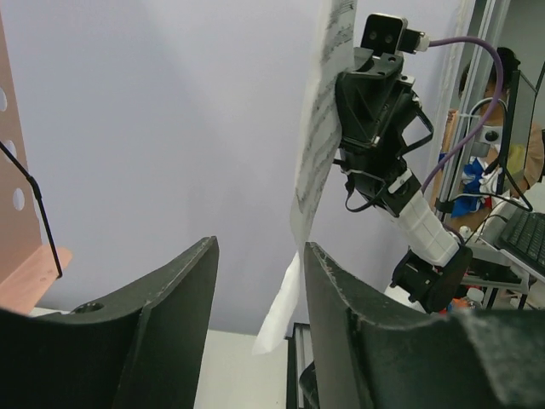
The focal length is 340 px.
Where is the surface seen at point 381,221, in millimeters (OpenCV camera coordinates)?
(275, 34, 835)

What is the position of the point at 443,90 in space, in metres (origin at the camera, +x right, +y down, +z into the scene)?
(0.394, -0.268, 0.758)

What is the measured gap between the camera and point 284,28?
2.328ft

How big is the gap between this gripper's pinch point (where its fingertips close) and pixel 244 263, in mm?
728

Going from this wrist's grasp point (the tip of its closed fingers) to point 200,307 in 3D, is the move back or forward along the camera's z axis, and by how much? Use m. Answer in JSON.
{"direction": "back", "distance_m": 0.029}

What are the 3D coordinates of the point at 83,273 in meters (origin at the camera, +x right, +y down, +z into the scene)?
(-0.504, 0.177, 0.895)

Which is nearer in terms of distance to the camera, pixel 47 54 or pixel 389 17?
pixel 389 17

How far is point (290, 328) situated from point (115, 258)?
1.661 ft

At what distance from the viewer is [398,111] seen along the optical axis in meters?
0.413

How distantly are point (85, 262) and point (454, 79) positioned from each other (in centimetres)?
101.2

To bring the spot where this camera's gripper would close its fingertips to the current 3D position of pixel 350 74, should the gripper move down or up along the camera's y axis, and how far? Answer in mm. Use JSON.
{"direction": "up", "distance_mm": 131}

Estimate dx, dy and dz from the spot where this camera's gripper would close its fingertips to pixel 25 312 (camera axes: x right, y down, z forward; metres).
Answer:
(-0.178, 0.060, 0.097)

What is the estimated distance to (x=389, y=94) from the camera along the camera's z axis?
34.5 centimetres

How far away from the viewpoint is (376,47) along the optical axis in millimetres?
376

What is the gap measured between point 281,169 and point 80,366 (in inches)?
29.57

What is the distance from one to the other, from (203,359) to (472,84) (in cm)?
83.4

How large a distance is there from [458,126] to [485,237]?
0.792ft

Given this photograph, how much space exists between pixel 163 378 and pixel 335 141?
266 mm

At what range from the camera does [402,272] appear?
610 mm

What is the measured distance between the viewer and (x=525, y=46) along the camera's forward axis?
2.429 meters

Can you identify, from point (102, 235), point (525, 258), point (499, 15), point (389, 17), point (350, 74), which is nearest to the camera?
point (350, 74)

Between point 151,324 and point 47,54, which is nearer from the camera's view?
point 151,324

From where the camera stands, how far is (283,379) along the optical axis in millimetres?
752

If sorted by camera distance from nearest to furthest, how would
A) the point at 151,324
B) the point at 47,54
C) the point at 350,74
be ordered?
the point at 151,324 → the point at 350,74 → the point at 47,54

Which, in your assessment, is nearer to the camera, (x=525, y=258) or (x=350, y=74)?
(x=350, y=74)

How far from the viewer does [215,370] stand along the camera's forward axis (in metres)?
0.756

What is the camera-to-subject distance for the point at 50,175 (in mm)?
819
